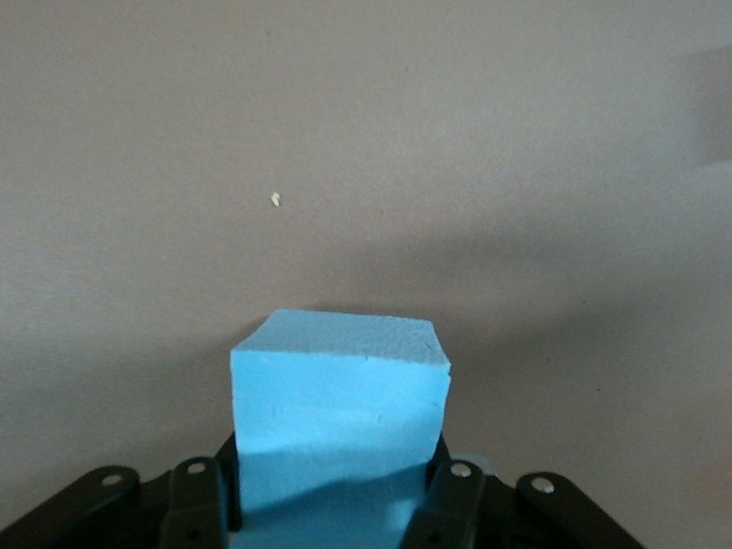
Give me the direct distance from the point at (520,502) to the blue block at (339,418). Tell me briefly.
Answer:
Roughly 1.9 inches in a straight line.
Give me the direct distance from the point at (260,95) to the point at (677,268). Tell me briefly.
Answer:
Roughly 8.9 inches in a straight line.
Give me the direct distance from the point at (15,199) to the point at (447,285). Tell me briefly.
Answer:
Roughly 7.0 inches in a straight line.
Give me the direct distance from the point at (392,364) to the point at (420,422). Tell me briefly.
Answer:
Roughly 0.7 inches in a straight line.
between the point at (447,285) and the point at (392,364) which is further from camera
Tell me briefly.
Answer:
It would be the point at (447,285).
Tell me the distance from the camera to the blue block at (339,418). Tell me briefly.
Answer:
Around 4.3 inches.
